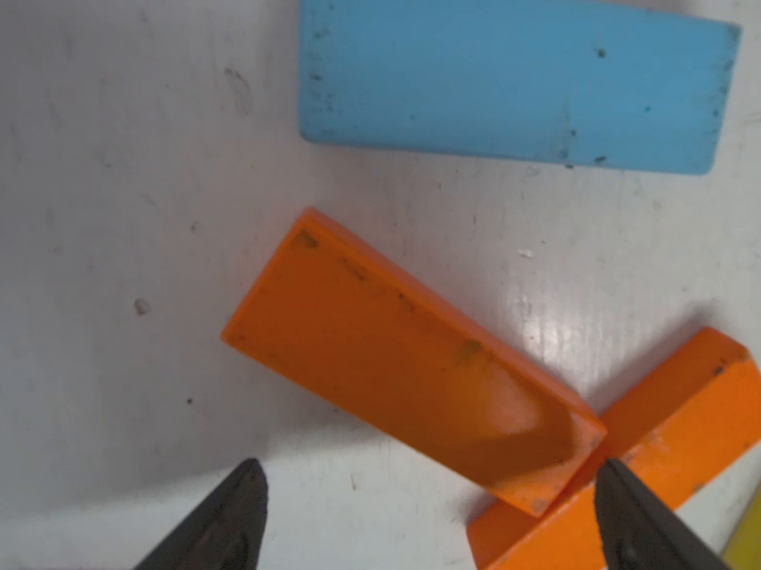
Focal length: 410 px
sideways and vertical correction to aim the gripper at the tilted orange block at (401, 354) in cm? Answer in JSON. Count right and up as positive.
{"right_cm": -0.2, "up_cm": 2.7}
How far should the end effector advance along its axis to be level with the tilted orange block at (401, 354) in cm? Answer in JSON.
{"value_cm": 0.6}
